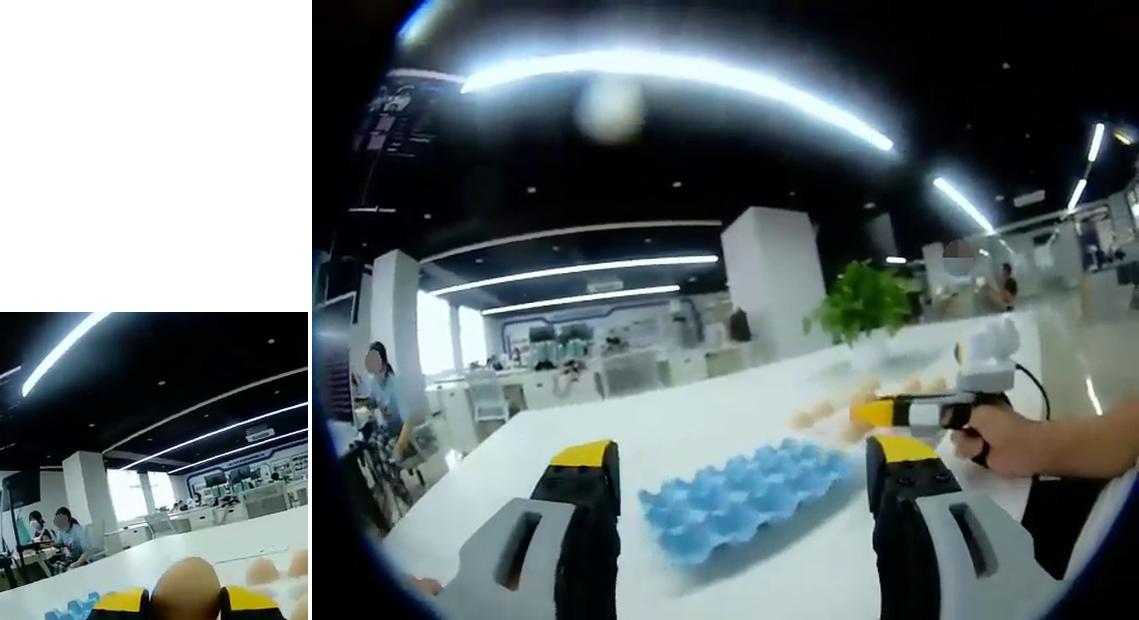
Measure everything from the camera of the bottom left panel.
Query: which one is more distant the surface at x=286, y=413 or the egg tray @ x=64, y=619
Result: the surface at x=286, y=413
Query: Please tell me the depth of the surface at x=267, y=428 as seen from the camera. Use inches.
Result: 183.4 inches
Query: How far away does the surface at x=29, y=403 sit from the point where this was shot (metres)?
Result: 2.607 metres
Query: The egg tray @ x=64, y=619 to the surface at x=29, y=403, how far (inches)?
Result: 121.8 inches
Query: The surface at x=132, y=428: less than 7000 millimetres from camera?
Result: yes
